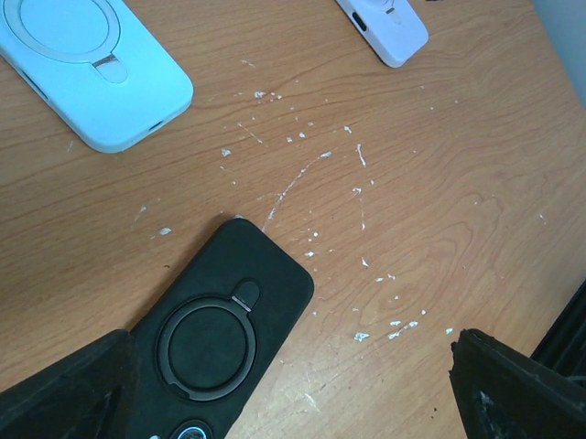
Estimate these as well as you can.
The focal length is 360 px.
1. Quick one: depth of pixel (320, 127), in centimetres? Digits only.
29
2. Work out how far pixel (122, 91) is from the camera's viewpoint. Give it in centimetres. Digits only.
21
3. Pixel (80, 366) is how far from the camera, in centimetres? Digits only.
7
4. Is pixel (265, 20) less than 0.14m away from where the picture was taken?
nope
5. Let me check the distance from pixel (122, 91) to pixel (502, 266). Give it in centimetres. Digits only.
36
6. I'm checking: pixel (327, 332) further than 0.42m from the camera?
nope
